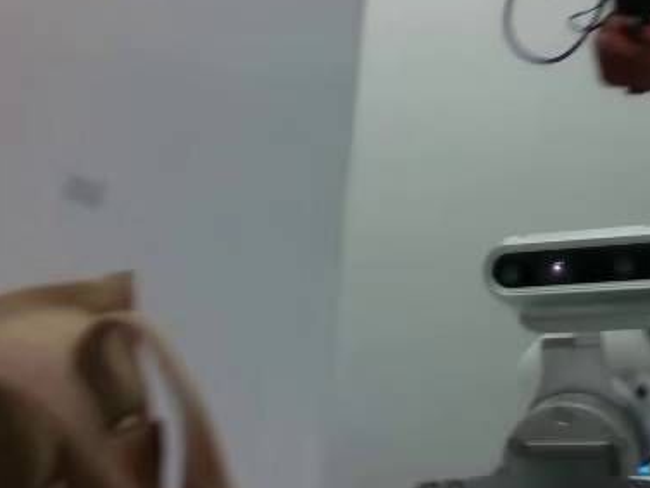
how far point (x=54, y=245) from point (x=511, y=118)
Give it in meters. Roughly is fine. Digits only.
1.1
Kindly provide the distance between point (x=143, y=235) and point (x=631, y=164). Give it in meters. Roughly is fine. Digits only.
1.1
Please tell me the depth of point (x=493, y=137) as seen from the camera. Give it in meters. Roughly is fine. Digits only.
1.7
